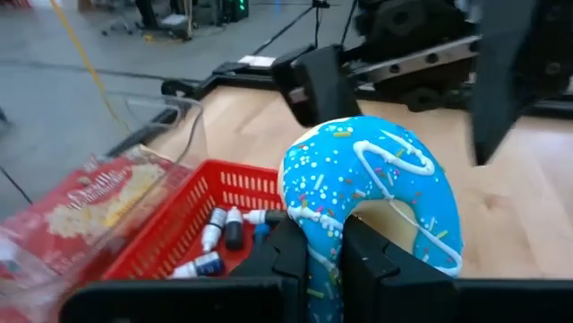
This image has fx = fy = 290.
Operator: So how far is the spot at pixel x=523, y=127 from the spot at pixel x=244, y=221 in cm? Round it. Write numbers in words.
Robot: forty-three centimetres
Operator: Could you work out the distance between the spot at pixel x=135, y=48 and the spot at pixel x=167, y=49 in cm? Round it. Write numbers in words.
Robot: forty-seven centimetres
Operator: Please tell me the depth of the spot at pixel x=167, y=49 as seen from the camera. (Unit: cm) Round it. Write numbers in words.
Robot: three hundred sixty-three centimetres
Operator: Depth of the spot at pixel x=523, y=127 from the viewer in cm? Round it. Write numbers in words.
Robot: forty-three centimetres
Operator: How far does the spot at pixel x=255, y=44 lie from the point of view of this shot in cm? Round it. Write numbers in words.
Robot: three hundred fifty-eight centimetres
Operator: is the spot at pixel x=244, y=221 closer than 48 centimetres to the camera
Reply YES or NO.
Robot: YES
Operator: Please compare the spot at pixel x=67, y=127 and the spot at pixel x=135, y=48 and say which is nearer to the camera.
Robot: the spot at pixel x=67, y=127
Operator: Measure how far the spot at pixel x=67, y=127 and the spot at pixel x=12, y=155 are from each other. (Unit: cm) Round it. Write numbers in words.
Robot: thirty-eight centimetres
